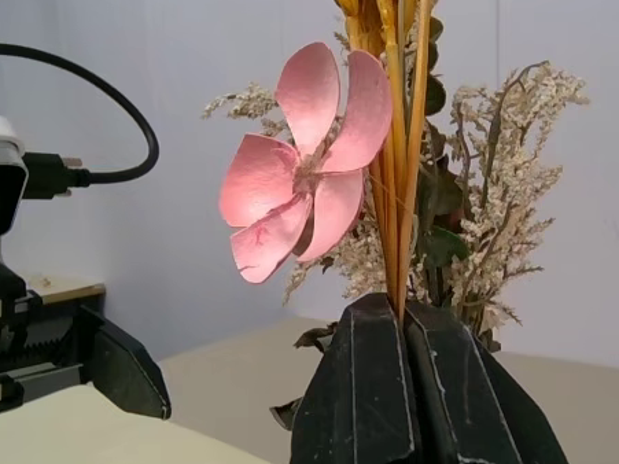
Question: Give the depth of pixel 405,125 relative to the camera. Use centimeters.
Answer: 10.5 cm

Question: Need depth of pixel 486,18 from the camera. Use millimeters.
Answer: 668 mm

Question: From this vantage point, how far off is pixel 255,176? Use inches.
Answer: 4.2 in

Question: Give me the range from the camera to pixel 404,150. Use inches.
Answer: 4.1 in

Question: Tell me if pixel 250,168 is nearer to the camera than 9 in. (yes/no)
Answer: yes

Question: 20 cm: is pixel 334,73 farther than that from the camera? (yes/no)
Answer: no

